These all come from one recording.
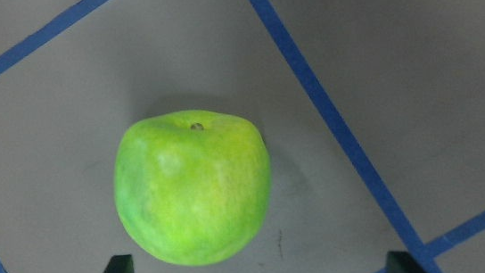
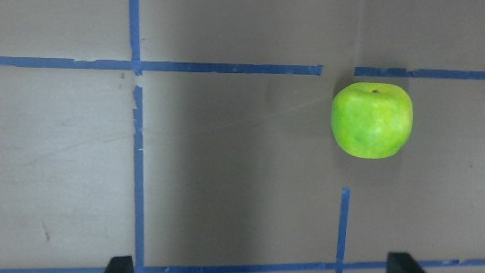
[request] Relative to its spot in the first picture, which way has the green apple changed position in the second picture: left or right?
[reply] Right
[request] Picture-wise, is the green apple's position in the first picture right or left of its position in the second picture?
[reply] Left
